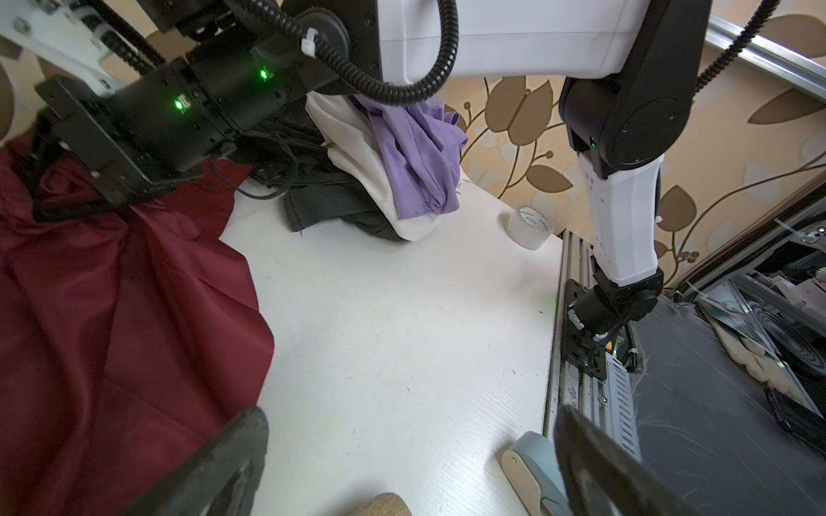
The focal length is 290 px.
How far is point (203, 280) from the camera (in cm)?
26.2
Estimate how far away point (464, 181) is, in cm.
69.9
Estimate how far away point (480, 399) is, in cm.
34.3
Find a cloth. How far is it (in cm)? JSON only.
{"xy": [136, 339], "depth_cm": 25.5}
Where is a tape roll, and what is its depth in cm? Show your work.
Location: (529, 228)
Opposite edges: (511, 214), (544, 241)
Apparent span = √((544 - 511)² + (241 - 214)²) = 43 px
Real span ≈ 8.5 cm
Distance from the camera = focal length · real span / apparent span = 290 · 8.5 / 43 = 57.3 cm
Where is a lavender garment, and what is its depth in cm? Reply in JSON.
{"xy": [420, 136], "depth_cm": 41.0}
